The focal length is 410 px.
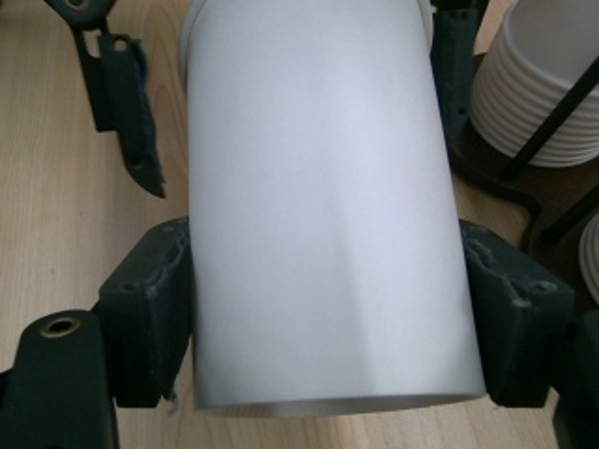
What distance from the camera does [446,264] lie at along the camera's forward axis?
0.074 m

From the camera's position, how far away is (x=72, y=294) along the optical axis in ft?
0.636

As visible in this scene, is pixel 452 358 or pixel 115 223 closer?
pixel 452 358

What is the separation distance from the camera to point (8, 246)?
206 mm

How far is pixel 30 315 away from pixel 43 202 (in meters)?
0.064

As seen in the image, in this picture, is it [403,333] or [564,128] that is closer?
[403,333]

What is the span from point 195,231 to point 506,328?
0.059 m

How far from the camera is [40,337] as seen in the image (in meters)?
0.060

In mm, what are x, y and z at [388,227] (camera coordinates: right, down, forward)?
(15, 0, 70)

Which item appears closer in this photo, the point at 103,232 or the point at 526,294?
the point at 526,294

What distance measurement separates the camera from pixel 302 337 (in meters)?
0.065

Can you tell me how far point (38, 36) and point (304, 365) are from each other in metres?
0.329

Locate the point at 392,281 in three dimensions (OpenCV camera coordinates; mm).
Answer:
(15, 10, 68)

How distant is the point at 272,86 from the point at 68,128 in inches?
8.62

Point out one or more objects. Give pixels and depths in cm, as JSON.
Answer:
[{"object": "cup", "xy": [326, 206], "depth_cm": 6.9}]

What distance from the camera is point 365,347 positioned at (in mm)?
65

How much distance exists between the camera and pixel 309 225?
6.9 cm

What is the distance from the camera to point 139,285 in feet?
0.214
